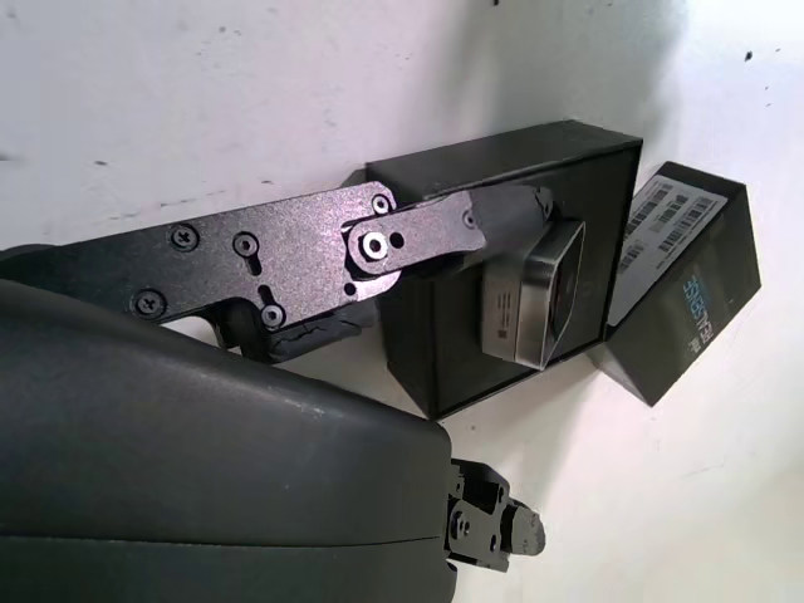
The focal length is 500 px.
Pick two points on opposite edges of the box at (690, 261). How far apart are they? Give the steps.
Actual span ≈ 12.6 cm
Edges: (649, 405), (715, 178)
Apparent span = √((715 - 649)² + (405 - 178)²) = 236 px
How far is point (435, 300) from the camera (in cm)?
15.4
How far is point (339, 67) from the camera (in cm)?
14.5
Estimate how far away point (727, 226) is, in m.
0.225
